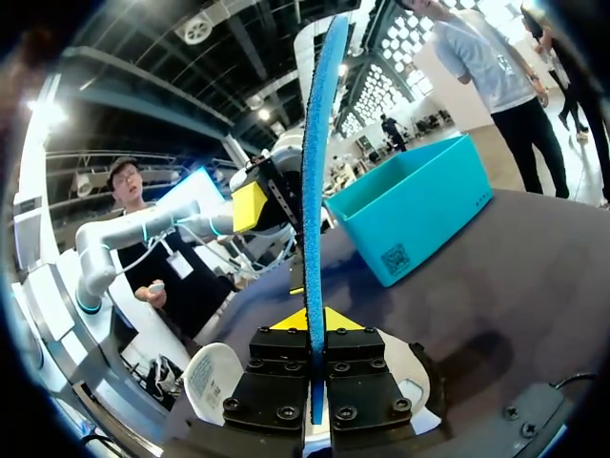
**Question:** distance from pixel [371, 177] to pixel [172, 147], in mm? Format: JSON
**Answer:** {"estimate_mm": 6558}

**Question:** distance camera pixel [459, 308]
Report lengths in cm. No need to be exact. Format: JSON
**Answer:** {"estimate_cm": 19}

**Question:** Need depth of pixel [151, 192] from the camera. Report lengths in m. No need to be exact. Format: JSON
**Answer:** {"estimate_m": 4.72}

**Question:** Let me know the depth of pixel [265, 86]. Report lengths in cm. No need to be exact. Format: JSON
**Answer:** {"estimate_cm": 478}

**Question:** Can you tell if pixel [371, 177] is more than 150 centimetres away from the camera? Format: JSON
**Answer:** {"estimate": false}

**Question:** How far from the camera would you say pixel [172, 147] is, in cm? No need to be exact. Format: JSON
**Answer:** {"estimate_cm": 451}

